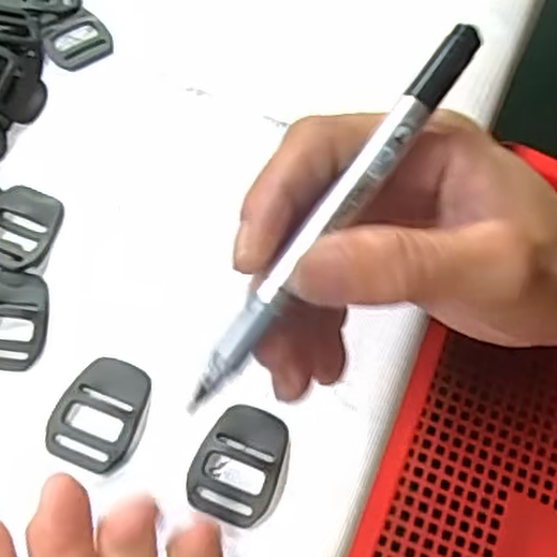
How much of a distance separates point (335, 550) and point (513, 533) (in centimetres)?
17.3

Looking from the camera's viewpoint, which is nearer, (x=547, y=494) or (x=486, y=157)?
(x=486, y=157)

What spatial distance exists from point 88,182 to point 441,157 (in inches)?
6.62

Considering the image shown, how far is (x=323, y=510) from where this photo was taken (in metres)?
0.265

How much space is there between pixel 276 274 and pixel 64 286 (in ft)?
0.454

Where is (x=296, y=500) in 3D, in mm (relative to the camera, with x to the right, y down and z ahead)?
(6, 75, 265)

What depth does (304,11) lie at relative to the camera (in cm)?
111.3

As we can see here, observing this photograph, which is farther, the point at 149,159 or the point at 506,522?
the point at 506,522

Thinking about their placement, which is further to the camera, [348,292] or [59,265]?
[59,265]

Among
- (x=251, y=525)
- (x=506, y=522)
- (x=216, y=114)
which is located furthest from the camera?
(x=506, y=522)

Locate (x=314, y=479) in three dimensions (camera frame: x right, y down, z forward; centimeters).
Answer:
(1.3, 6.9, 26.8)

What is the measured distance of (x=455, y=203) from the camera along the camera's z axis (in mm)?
206

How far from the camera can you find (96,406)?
274 mm

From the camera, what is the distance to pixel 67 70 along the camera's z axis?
347 mm

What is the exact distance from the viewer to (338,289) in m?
0.184

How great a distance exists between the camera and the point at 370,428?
276 millimetres

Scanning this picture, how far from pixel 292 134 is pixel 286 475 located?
0.125 meters

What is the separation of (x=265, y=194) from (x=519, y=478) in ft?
0.923

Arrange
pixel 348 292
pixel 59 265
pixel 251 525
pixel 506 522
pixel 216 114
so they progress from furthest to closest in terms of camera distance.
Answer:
pixel 506 522, pixel 216 114, pixel 59 265, pixel 251 525, pixel 348 292

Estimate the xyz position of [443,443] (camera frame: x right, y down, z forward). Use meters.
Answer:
(0.087, 0.087, 0.404)

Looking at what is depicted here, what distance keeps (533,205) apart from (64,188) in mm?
195

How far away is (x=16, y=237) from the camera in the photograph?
30.7cm

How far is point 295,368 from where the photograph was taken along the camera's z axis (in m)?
0.206
